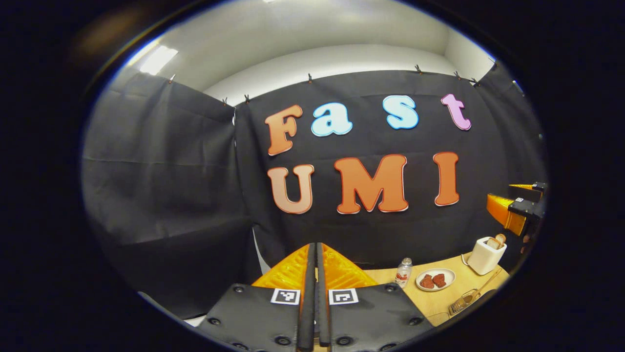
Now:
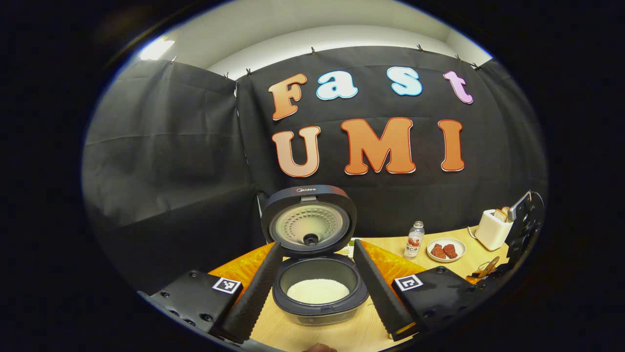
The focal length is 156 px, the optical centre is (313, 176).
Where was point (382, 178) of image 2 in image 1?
[374, 216]
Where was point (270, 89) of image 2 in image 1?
[267, 120]
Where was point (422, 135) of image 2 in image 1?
[416, 171]
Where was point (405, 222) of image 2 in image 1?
[396, 256]
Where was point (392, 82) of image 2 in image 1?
[388, 114]
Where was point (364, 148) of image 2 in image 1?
[357, 188]
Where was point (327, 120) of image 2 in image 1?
[321, 158]
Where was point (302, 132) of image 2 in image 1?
[296, 170]
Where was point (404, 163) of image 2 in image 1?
[396, 202]
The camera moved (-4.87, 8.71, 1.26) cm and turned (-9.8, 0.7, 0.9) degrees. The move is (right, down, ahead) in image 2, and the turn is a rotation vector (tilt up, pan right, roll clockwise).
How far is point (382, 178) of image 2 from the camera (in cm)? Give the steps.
Match in image 1: (374, 216)
Lens distortion: too large to triangulate
Estimated depth ≈ 72.6 cm
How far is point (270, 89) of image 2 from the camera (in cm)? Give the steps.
Match in image 1: (267, 120)
Lens distortion: too large to triangulate
Estimated depth ≈ 90.2 cm
